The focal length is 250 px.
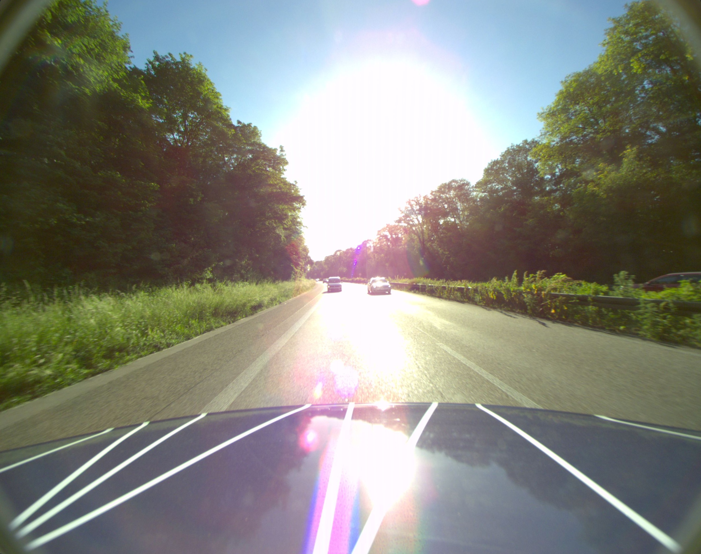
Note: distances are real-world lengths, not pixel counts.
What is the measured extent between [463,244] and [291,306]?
134 feet

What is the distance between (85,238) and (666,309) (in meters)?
16.3

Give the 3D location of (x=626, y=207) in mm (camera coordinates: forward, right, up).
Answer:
(19559, 21840, 5716)

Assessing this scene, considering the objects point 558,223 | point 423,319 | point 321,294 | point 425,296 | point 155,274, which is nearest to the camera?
point 423,319

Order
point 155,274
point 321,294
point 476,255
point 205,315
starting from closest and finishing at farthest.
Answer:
1. point 205,315
2. point 155,274
3. point 321,294
4. point 476,255

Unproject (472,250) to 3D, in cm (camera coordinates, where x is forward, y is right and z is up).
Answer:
(4099, 2000, 486)

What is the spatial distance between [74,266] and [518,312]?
17.1 metres

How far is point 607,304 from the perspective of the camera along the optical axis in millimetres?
6171

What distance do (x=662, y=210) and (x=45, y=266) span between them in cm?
3430

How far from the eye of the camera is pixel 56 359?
4.48 metres

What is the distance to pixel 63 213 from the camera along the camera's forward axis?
7976 millimetres

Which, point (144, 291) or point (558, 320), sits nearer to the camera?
point (558, 320)

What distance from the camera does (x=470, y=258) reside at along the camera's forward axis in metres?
41.3

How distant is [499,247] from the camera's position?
115 ft

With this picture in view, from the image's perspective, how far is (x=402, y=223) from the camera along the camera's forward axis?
75.3m

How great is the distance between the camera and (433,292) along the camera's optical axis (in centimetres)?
1933

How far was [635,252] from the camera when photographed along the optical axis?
20946mm

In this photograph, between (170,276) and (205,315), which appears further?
(170,276)

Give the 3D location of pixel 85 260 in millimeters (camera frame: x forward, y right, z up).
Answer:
(9161, -9920, 713)

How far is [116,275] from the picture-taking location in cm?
978

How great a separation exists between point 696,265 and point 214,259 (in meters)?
32.8

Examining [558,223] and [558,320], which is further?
[558,223]

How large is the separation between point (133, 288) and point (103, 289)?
116 cm
